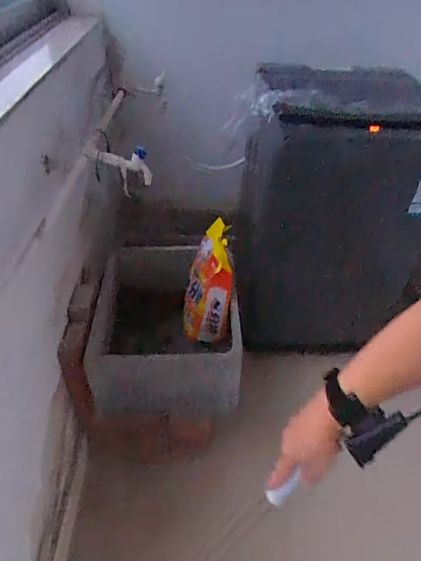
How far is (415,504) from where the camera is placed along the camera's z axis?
128.4 cm

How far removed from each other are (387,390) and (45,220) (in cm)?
104.1

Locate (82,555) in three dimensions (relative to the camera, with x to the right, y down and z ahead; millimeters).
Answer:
(-339, 731, 1156)

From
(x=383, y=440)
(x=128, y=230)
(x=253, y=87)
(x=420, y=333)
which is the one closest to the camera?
(x=420, y=333)

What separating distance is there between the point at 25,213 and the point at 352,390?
1039mm

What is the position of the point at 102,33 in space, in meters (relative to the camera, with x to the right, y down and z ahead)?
(-0.314, -0.715, 1.261)

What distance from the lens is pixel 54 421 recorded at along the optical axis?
1.25 metres

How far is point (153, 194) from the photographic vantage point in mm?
1241

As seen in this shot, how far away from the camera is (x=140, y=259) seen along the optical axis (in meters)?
1.47

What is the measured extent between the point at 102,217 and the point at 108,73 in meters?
0.51

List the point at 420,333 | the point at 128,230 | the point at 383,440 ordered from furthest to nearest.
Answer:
the point at 128,230
the point at 383,440
the point at 420,333

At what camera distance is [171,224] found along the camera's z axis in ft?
4.57

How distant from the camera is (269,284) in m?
1.34

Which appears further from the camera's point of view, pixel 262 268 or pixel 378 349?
pixel 262 268

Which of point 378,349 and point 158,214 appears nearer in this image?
point 378,349

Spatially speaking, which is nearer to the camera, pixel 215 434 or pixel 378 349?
pixel 378 349

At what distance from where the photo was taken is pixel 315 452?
0.54 meters

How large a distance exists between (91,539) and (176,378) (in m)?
0.48

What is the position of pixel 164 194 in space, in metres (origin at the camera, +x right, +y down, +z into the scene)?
(-0.132, -0.249, 1.263)

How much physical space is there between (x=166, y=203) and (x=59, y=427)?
2.363ft

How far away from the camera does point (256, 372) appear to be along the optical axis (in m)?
1.36

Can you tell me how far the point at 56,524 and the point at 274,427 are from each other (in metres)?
0.67

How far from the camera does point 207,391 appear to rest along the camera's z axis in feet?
4.26
